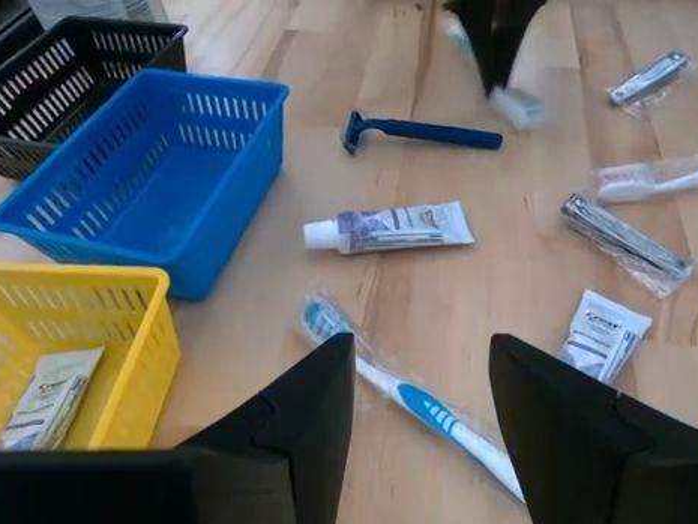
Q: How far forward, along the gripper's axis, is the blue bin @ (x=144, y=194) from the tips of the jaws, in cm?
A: About 23.4 cm along the axis.
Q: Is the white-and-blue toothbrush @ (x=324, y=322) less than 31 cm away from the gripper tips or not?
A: yes
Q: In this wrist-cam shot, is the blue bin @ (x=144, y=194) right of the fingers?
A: no
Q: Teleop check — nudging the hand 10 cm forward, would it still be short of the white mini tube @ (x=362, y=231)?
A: yes
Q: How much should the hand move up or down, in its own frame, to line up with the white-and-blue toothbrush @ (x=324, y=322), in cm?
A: Shift 5.3 cm down.
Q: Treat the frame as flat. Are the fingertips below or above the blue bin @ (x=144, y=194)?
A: The fingertips appear below the blue bin @ (x=144, y=194) in the frame.
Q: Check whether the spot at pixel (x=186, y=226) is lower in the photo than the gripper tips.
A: No.
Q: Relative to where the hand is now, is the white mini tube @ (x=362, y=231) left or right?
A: It's left for the white mini tube @ (x=362, y=231).
